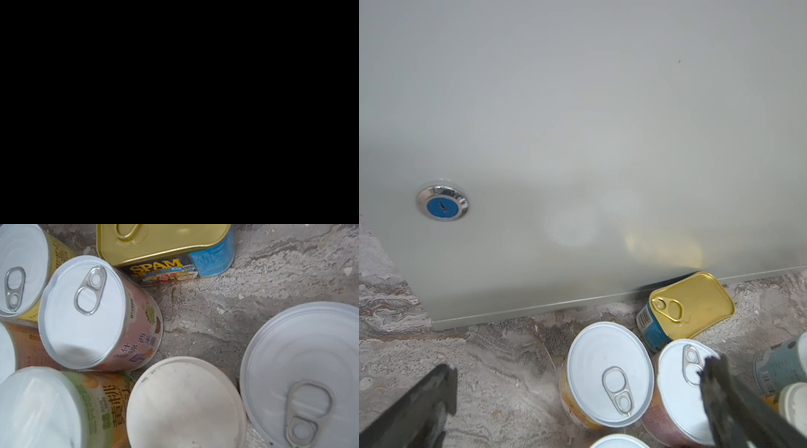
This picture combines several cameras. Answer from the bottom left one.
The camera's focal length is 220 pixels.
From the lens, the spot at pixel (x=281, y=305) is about 172 mm away.
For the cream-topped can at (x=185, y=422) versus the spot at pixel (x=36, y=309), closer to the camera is the cream-topped can at (x=185, y=422).
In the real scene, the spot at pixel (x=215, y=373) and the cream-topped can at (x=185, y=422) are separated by 28 mm, point to point.
